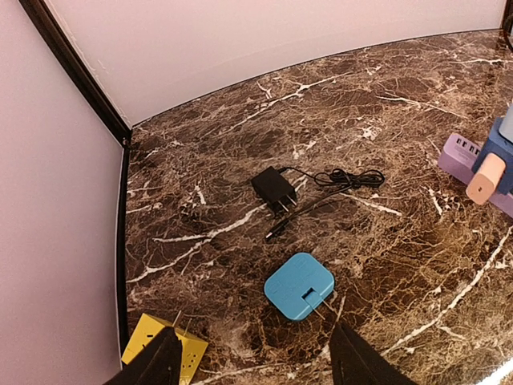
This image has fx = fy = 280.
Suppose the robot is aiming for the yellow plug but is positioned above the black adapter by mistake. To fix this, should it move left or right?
left

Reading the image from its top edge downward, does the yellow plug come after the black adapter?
yes

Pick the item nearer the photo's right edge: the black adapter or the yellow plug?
the black adapter

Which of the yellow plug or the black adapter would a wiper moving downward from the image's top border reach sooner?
the black adapter

